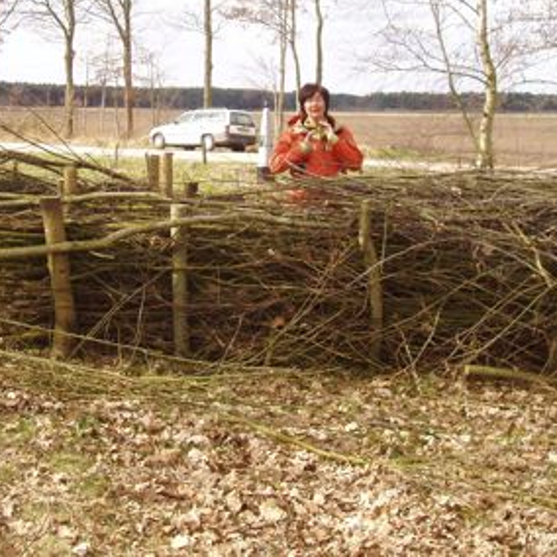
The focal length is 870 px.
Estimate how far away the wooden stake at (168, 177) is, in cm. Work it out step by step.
Edges: (167, 151), (167, 197)
True size ≈ 36.8 cm
Apparent size = 197 - 151 = 46 px
Distance = focal length · true size / apparent size = 870 · 36.8 / 46 = 696.0 cm
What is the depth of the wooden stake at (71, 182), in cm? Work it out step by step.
Edges: (70, 164), (70, 195)
True size ≈ 21.3 cm
Apparent size = 195 - 164 = 31 px
Distance = focal length · true size / apparent size = 870 · 21.3 / 31 = 597.8 cm
